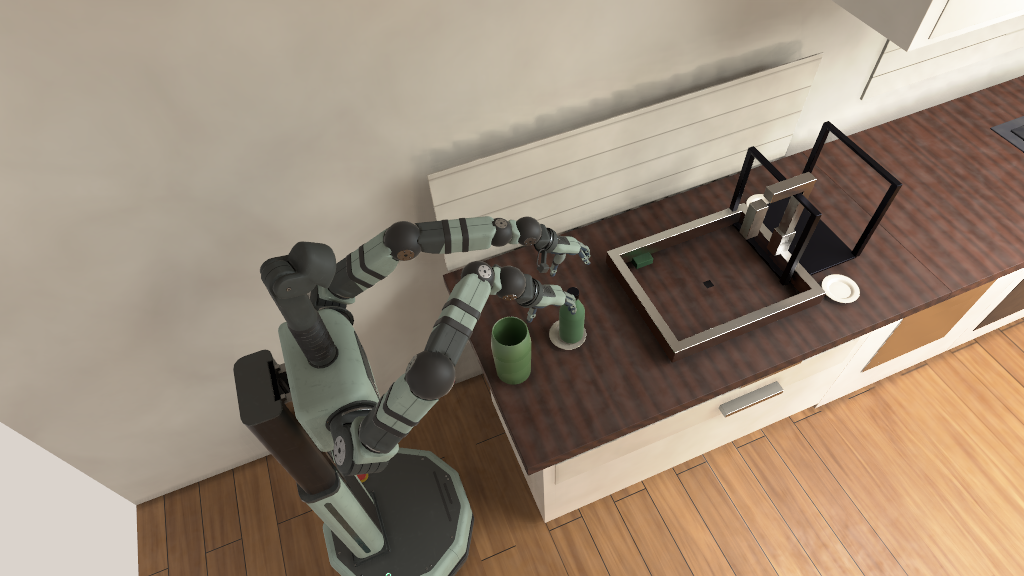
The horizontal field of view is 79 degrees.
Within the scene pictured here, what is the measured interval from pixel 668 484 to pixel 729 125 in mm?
1390

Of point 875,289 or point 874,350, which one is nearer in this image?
point 875,289

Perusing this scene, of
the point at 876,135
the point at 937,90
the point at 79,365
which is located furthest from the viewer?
the point at 937,90

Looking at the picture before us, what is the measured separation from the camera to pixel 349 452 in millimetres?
1264

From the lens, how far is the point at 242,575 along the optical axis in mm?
2359

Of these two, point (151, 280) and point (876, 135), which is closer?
point (151, 280)

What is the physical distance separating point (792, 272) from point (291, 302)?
1443mm

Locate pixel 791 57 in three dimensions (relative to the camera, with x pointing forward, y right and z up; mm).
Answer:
(2069, 928, 765)

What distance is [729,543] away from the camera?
2.337 meters

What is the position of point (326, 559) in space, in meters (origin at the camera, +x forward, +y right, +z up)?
(2.378, -0.708, -1.036)

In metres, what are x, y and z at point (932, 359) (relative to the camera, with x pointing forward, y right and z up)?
(2.756, 1.859, -0.316)

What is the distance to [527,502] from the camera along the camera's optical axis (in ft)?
8.101

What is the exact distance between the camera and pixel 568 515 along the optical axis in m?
2.430

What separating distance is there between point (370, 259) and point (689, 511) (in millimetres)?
1692

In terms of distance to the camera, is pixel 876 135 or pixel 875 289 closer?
pixel 875 289

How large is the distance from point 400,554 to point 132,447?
105.5 centimetres

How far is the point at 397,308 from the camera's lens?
2.251m

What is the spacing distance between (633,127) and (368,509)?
4.855 ft

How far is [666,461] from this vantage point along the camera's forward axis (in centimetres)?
238.1

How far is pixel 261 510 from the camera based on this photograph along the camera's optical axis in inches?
98.64

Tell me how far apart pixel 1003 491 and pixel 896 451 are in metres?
0.380

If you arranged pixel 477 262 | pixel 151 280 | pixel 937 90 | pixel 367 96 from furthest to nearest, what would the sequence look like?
pixel 937 90, pixel 151 280, pixel 367 96, pixel 477 262

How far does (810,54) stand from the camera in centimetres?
209.3
